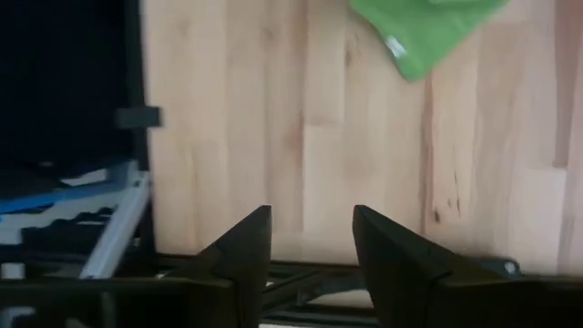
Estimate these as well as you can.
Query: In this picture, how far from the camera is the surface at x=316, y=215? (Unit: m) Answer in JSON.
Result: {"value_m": 0.360}
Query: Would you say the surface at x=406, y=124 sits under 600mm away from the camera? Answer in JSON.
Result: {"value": true}
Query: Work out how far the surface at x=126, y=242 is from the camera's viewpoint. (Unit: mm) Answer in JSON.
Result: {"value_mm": 348}
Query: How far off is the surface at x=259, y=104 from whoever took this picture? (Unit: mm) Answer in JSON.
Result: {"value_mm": 351}
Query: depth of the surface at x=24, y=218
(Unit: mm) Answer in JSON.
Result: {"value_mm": 424}
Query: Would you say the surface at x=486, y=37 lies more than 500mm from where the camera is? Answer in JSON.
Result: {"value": false}
